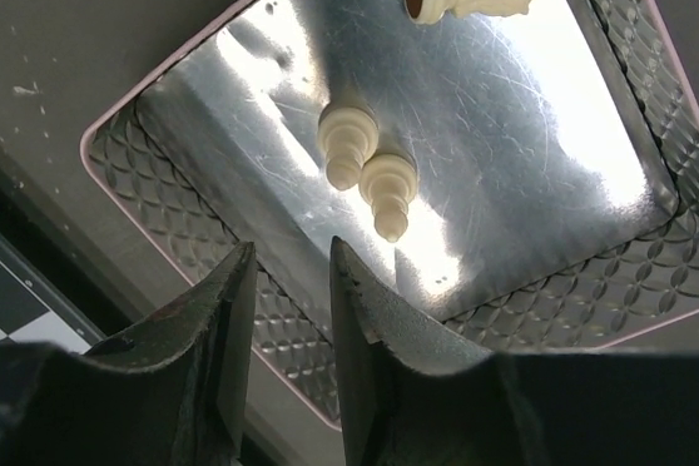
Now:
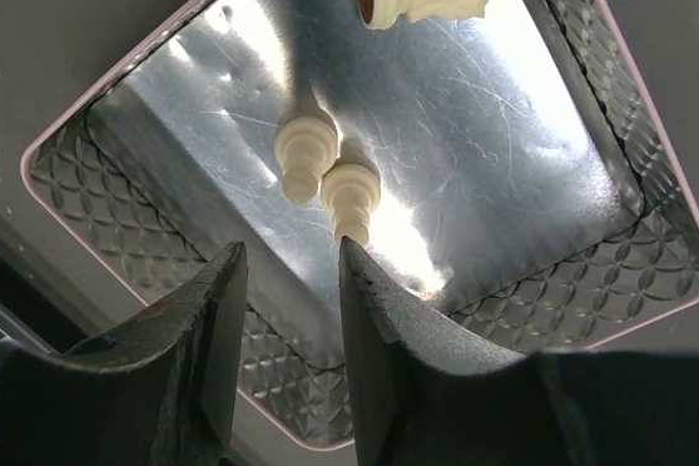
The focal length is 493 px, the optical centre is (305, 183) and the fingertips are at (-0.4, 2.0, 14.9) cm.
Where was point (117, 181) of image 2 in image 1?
[162, 164]
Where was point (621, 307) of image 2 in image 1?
[653, 303]
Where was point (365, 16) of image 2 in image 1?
[411, 11]
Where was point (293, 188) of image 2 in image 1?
[338, 174]
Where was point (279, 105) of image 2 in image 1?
[323, 96]
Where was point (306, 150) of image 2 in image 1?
[348, 139]
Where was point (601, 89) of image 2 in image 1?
[641, 87]
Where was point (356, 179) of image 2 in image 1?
[394, 169]
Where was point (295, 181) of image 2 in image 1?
[340, 167]
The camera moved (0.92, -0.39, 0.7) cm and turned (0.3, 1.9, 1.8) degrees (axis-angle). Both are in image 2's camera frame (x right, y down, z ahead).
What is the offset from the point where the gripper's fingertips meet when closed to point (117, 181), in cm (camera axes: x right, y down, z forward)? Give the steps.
In image 1: (162, 164)
Lens distortion: small
Without the rotation = (162, 164) rotated by (-0.3, -1.9, -1.8) degrees = (144, 171)
Parallax in x = 144 - 117 = 27 px
Pixels from centre = 144 - 305 = -161 px
Depth = (focal length * move right - pixels from centre * move ahead) / parallax = (493 * 0.92 - (-161) * 0.7) / 27 = (453.56 - (-112.7)) / 27 = 566.26 / 27 = 21.0 cm
Right of the camera = (x - centre x) * depth / focal length = (117 - 305) * 21.0 / 493 = -8.0 cm
Down from the camera = (y - centre y) * depth / focal length = (181 - 183) * 21.0 / 493 = -0.1 cm
From the fingertips = (right, down, depth) - fingertips = (-8.0, -0.1, 21.0) - (-0.4, 2.0, 14.9) = (-7.6, -2.1, 6.1) cm
Between the fingers? no
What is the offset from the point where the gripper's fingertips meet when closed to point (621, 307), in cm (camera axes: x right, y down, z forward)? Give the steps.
In image 1: (653, 303)
Lens distortion: small
Without the rotation = (653, 303) rotated by (-0.3, -1.9, -1.8) degrees = (633, 292)
Parallax in y = 292 - 307 = -15 px
Pixels from centre = 292 - 183 = 109 px
Depth = (focal length * move down - pixels from centre * move ahead) / parallax = (493 * (-0.39) - 109 * 0.7) / (-15) = (-192.27 - 76.3) / (-15) = -268.57 / (-15) = 17.9 cm
Right of the camera ~ 11.7 cm
Down from the camera ~ 4.6 cm
From the fingertips = (right, down, depth) - fingertips = (11.7, 4.6, 17.9) - (-0.4, 2.0, 14.9) = (12.1, 2.6, 3.0) cm
Between the fingers? no
